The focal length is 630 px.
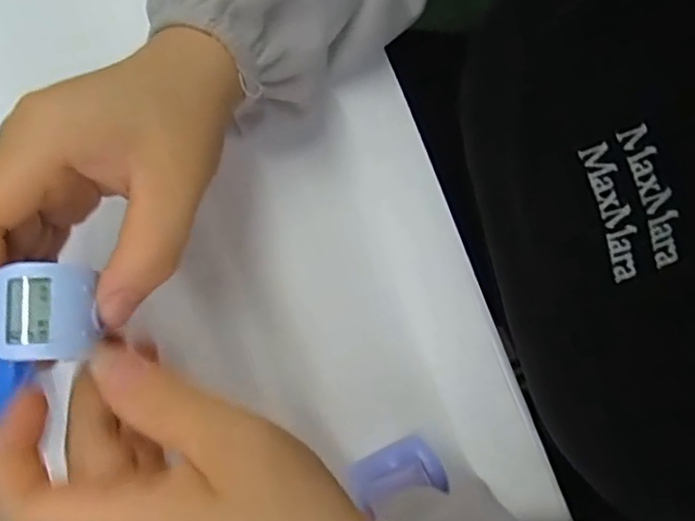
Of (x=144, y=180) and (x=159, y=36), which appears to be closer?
(x=144, y=180)

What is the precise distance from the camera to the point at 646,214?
0.715 ft

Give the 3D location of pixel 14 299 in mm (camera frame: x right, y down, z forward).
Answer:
(-105, 12, 193)

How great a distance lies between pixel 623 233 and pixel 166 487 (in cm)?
17.1

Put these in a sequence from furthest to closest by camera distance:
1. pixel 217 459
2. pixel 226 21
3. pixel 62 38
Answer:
pixel 62 38
pixel 226 21
pixel 217 459

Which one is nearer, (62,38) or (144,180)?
(144,180)

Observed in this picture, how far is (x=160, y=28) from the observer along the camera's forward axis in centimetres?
25.2

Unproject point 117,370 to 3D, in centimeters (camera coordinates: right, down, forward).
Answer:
(-7.6, 3.6, 20.5)

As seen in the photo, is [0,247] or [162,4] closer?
[0,247]

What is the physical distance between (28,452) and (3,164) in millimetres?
91

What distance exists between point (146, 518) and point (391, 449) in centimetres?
13.9

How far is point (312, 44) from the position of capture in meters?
0.264

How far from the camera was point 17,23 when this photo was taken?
465mm

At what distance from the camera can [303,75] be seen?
0.879 feet

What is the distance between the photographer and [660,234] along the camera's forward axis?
0.210 meters

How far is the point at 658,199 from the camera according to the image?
0.215 metres

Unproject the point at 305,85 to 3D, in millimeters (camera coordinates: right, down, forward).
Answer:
(-19, -76, 273)

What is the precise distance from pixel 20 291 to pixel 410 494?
0.548ft

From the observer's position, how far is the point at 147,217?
8.37 inches

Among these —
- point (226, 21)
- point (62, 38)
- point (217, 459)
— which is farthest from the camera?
point (62, 38)

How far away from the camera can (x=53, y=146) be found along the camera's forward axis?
199 millimetres

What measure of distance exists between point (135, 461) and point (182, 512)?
0.040m

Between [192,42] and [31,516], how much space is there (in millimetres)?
172
